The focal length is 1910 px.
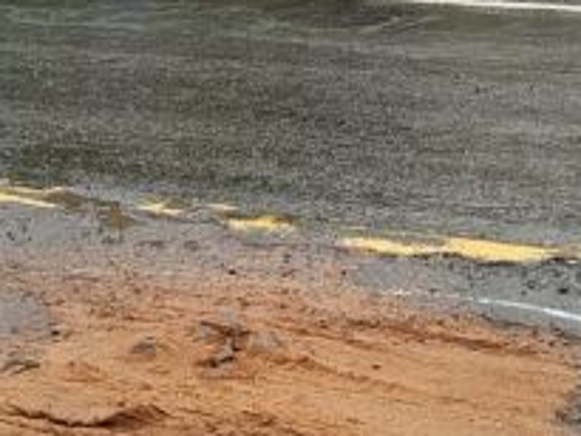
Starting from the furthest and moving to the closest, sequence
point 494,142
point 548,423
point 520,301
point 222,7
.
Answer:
point 222,7
point 494,142
point 520,301
point 548,423

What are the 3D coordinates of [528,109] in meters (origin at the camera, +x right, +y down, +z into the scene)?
(0.86, -0.39, 6.86)

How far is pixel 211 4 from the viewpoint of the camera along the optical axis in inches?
384

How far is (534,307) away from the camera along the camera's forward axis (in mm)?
4515

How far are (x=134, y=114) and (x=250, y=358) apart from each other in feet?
9.36

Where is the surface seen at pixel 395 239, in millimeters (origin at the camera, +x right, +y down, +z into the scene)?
(282, 57, 5126)

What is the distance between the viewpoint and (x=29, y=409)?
3955 mm

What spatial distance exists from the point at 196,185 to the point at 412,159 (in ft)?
2.40

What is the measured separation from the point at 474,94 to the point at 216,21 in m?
2.31

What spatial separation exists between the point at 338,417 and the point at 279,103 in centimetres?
332

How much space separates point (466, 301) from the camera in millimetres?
4563

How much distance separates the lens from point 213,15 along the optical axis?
9.35m

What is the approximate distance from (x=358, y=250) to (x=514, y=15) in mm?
4346

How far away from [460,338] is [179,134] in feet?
8.01

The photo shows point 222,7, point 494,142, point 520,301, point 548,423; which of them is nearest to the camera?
point 548,423

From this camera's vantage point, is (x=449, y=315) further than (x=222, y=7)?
No

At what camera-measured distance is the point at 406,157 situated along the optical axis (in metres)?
6.11

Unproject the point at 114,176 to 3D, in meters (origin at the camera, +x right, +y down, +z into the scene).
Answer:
(-0.54, -0.13, 5.93)

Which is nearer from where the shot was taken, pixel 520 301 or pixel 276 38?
pixel 520 301

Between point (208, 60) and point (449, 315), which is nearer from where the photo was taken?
point (449, 315)

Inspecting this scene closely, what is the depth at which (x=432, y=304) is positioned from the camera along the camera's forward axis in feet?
14.9

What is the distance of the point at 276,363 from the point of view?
13.6 ft

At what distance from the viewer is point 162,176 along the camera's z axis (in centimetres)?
591
